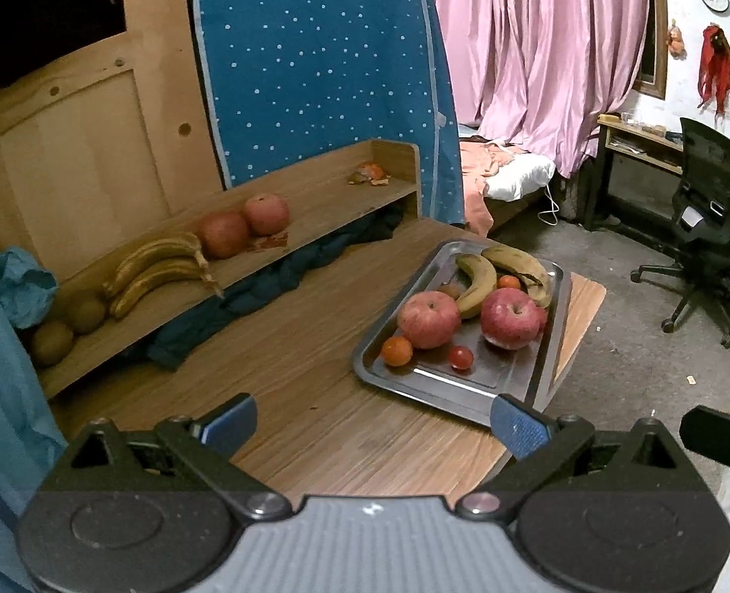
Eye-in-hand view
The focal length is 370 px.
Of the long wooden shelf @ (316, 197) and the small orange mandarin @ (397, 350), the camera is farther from the long wooden shelf.
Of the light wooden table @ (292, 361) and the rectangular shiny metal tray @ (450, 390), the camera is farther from the light wooden table.
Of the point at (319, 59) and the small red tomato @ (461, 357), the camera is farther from the point at (319, 59).
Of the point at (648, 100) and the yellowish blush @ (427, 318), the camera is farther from the point at (648, 100).
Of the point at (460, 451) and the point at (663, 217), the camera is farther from the point at (663, 217).
